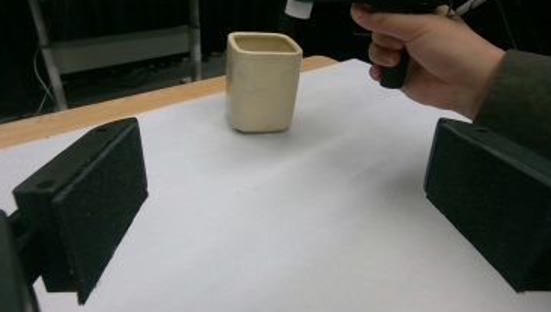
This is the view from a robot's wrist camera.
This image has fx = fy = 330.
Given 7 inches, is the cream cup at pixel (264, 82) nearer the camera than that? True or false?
False
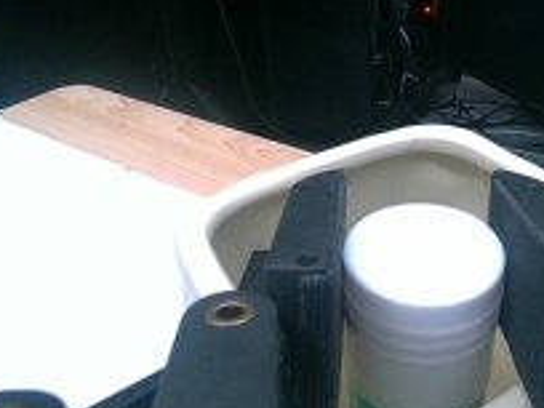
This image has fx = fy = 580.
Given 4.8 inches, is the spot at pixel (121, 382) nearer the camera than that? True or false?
False
